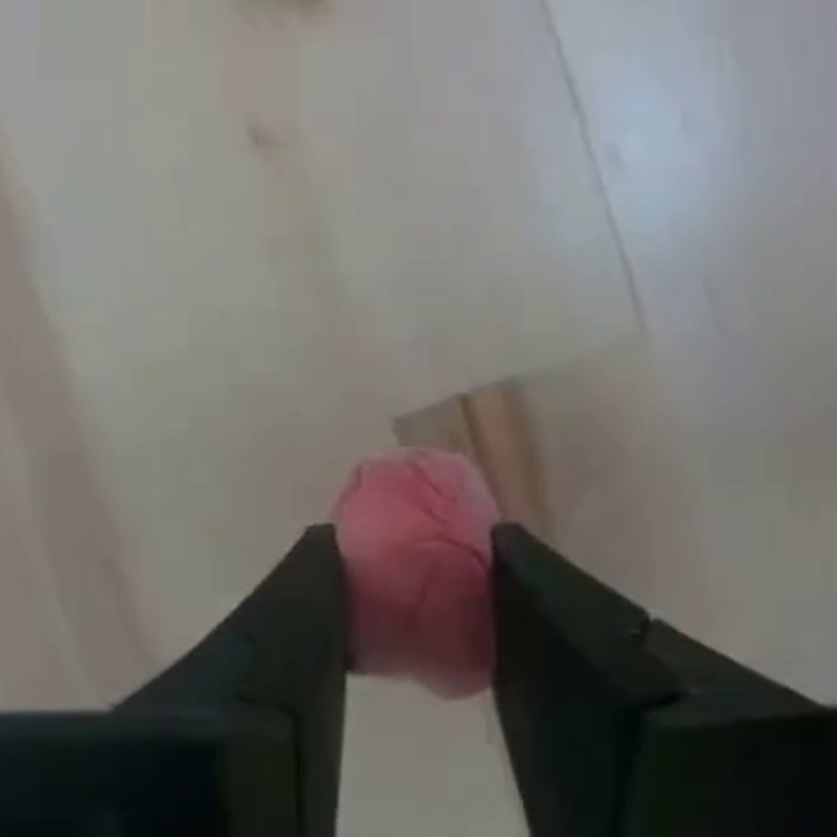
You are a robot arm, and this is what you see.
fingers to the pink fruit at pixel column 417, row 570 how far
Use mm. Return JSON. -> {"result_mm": 16}
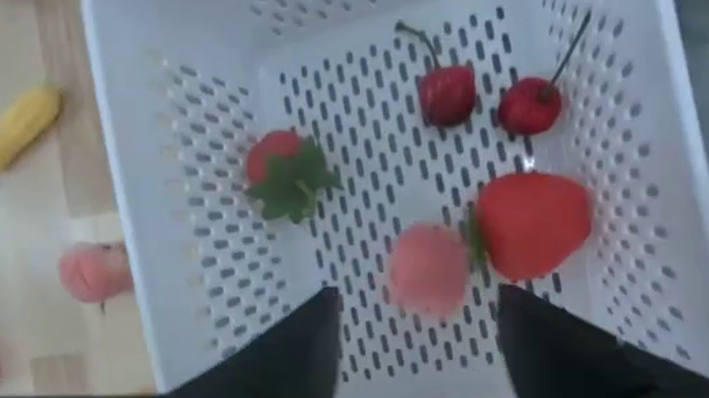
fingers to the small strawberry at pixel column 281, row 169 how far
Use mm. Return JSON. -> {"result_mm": 92}
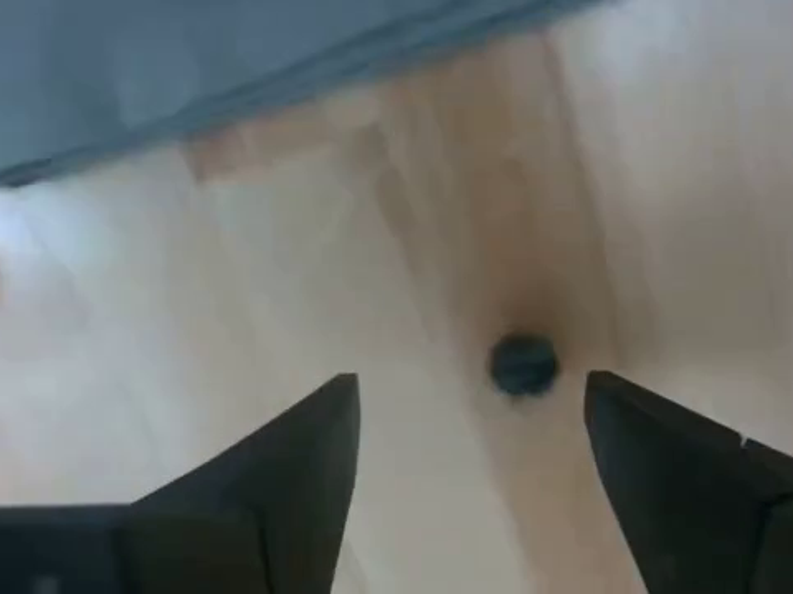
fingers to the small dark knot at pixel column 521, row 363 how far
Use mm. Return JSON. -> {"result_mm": 16}
